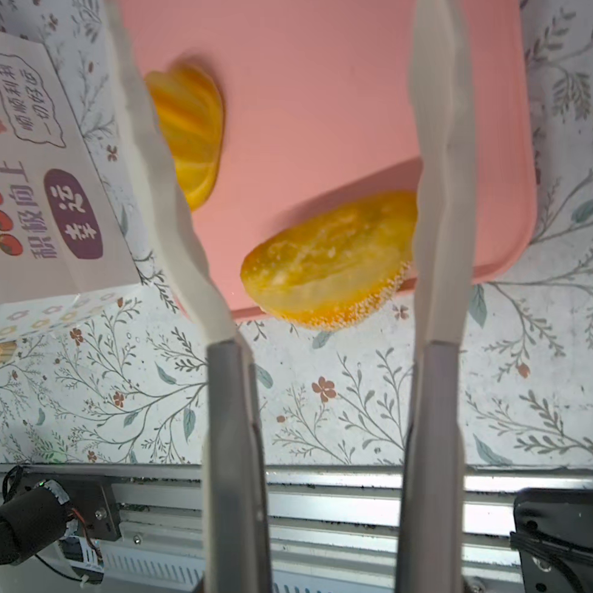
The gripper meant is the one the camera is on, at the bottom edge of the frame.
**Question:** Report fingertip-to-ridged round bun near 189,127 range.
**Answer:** about 0.267 metres

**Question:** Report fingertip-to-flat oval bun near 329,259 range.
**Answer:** about 0.148 metres

